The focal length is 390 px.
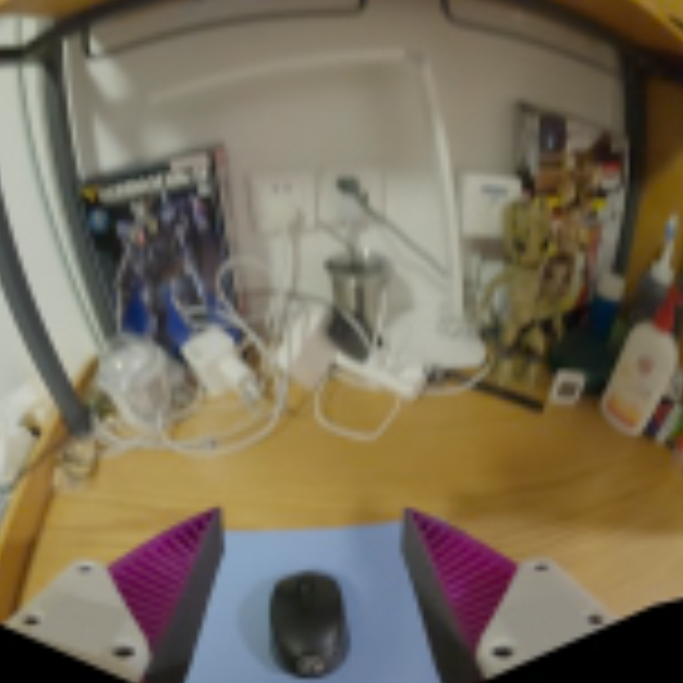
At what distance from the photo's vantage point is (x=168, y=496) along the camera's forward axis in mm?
372

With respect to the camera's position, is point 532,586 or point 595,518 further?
point 595,518

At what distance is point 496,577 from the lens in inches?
3.76

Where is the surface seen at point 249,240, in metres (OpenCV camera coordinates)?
(-0.131, -0.148, 0.545)

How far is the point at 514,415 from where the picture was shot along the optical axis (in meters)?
0.46

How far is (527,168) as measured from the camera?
466mm

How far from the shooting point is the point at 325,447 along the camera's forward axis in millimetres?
433

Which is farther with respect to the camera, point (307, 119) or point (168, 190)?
point (307, 119)

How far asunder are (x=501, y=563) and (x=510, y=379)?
0.44 m

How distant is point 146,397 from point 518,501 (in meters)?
0.44

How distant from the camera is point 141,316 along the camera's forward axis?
51.1 cm

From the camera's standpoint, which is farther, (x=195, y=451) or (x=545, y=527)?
(x=195, y=451)

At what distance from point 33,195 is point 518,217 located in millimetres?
707

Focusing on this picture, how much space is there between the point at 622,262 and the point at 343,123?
50.5cm

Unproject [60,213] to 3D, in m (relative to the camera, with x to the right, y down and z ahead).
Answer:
(-0.413, -0.201, 0.455)

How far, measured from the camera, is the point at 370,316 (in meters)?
0.50

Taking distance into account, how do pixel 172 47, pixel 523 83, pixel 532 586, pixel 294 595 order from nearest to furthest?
pixel 532 586
pixel 294 595
pixel 172 47
pixel 523 83

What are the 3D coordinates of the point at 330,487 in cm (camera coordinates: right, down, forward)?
(-1.0, 15.0, 38.7)

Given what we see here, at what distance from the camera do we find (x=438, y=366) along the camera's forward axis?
51.2 cm

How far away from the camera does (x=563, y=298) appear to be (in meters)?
0.56

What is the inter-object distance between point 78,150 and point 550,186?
2.221 feet

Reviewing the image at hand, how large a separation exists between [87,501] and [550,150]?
737mm

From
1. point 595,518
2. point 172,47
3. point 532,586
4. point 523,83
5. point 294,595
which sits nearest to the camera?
point 532,586
